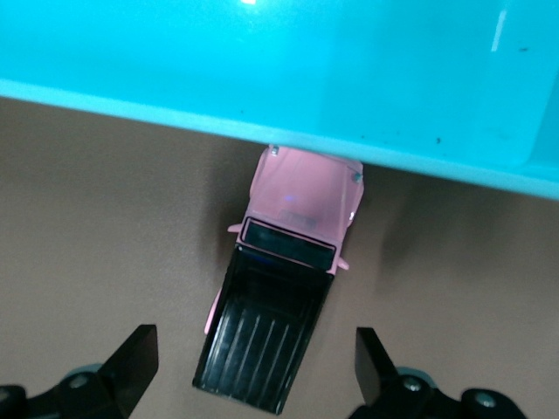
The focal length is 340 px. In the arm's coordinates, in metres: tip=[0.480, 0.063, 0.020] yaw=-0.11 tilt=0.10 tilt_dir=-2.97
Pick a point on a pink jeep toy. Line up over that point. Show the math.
Pink jeep toy: at (280, 284)
Where the gripper would land: (259, 333)
Error right in the image ≈ 0.011 m
Error up in the image ≈ 0.026 m
Image right, in the arm's axes = (cos(yaw), sin(yaw)) = (cos(-0.11), sin(-0.11)) = (0.994, -0.110)
Image up, in the arm's axes = (-sin(yaw), cos(yaw)) = (0.110, 0.994)
Move = error right * image right + error up * image up = 0.011 * (0.994, -0.110) + 0.026 * (0.110, 0.994) = (0.014, 0.025) m
New position = tip + move = (0.480, 0.063) + (0.014, 0.025) = (0.494, 0.088) m
Length of the move = sqrt(0.014^2 + 0.025^2) = 0.029 m
Already lined up (within 0.02 m)? 0.029 >= 0.02, so no
